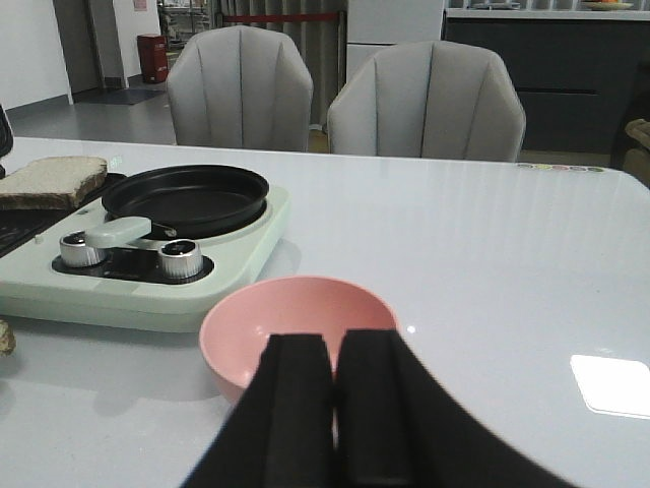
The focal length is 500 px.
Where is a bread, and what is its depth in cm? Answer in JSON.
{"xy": [53, 183], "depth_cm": 53.5}
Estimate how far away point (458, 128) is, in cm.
125.6
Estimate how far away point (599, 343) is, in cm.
41.6
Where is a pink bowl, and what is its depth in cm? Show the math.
Location: (321, 305)
Endpoints: (205, 357), (376, 296)
Apparent size = √((376 − 205)² + (357 − 296)²) = 182 px
True size ≈ 13.0 cm
Distance from the camera = focal length × true size ÷ apparent size = 500 × 13.0 ÷ 182 = 35.7 cm
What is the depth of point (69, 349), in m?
0.404
